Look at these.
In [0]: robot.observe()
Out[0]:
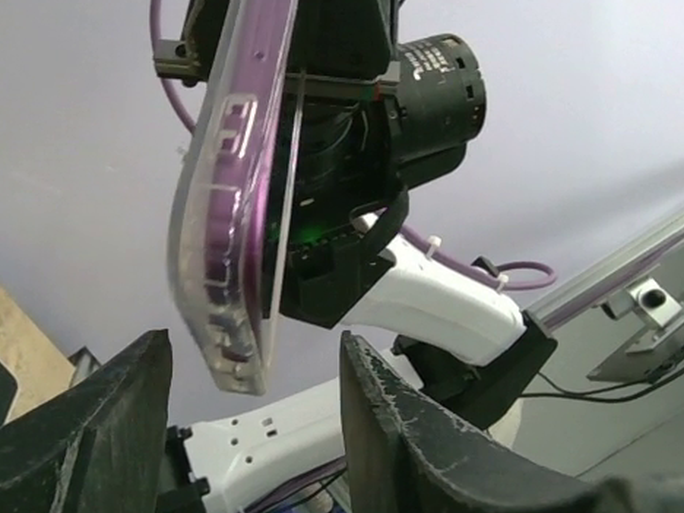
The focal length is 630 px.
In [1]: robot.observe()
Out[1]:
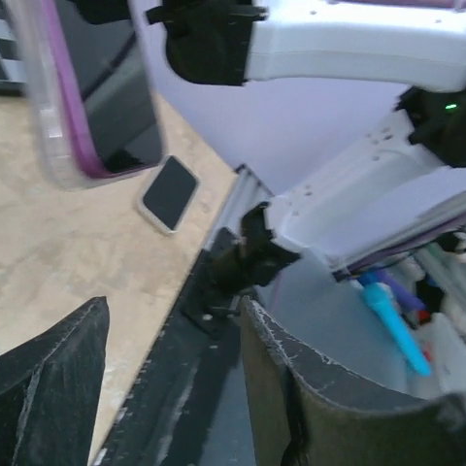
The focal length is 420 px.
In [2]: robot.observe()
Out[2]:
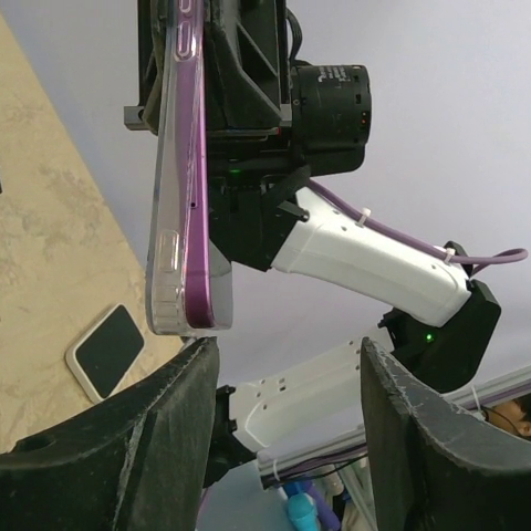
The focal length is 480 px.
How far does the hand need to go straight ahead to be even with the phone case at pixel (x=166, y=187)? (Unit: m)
Estimated 0.027 meters.
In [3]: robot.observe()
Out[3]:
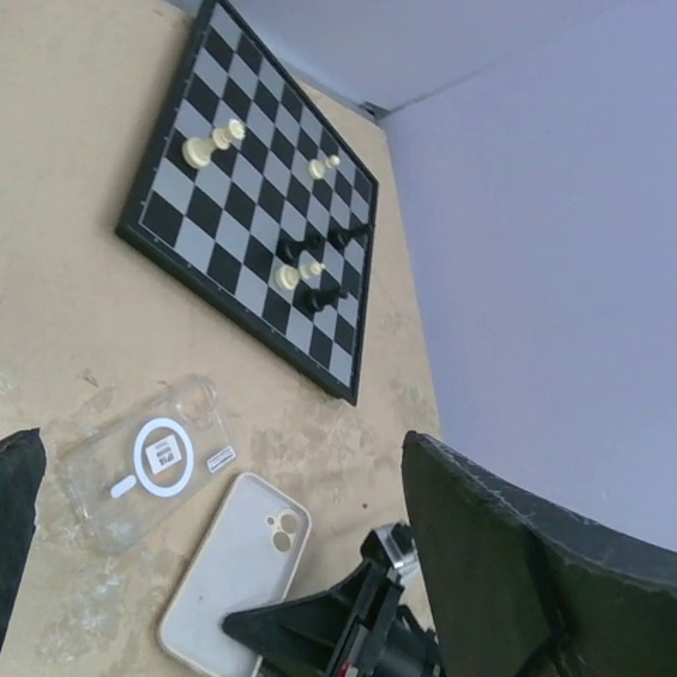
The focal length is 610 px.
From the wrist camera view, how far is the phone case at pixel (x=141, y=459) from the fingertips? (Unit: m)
The gap is 0.292 meters.
